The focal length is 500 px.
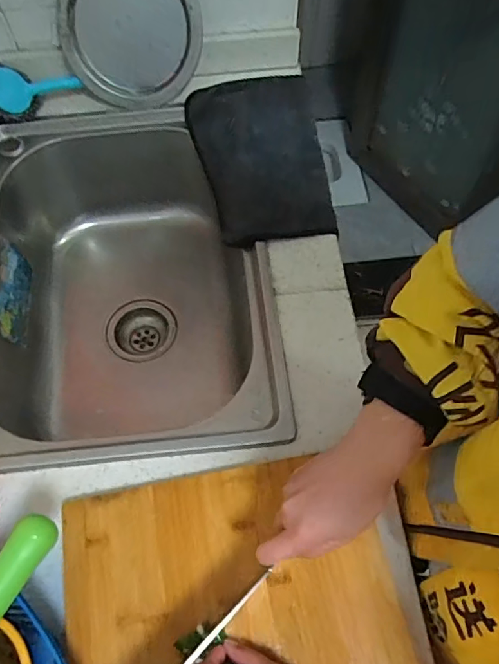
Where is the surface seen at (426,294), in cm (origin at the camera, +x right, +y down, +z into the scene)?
(11.9, -2.4, 34.4)

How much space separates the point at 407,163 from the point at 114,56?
3.224 ft

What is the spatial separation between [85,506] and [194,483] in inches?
4.06

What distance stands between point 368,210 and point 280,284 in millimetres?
1146

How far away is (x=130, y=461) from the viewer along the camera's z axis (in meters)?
0.483

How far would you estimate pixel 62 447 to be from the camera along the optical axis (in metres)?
0.491

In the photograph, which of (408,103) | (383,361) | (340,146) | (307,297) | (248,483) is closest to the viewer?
(383,361)

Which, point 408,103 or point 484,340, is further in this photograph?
point 408,103

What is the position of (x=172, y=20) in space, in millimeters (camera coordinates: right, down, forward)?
(-99, -393, 659)

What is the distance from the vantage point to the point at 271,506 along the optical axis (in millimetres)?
452

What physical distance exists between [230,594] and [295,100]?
25.84 inches

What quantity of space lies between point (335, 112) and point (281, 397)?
1.405 meters

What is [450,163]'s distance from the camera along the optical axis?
56.87 inches

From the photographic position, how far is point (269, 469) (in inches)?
18.43

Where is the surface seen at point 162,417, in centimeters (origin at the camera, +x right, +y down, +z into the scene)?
(-12.6, 12.6, 70.3)

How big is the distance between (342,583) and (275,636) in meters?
0.072

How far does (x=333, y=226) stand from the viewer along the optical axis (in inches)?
24.98

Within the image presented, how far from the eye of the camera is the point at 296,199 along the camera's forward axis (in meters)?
0.673

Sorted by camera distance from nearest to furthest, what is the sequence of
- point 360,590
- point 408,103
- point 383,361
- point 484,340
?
point 484,340
point 383,361
point 360,590
point 408,103

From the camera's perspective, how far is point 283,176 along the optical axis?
0.679 m

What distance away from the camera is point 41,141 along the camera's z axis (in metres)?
0.711

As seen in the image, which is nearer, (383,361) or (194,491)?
(383,361)

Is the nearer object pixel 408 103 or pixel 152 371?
pixel 152 371
